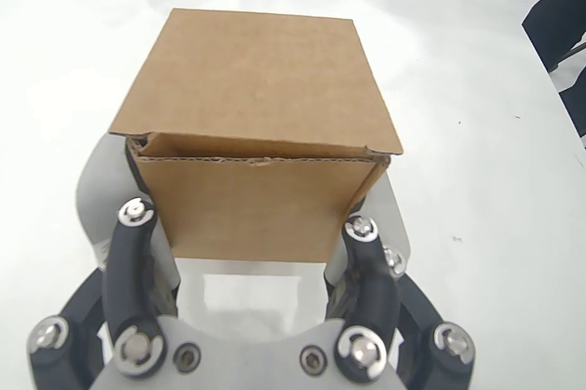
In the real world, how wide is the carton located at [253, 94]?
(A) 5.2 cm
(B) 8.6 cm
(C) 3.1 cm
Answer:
(B) 8.6 cm
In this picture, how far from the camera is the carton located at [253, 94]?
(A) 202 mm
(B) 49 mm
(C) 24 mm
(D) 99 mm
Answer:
(D) 99 mm
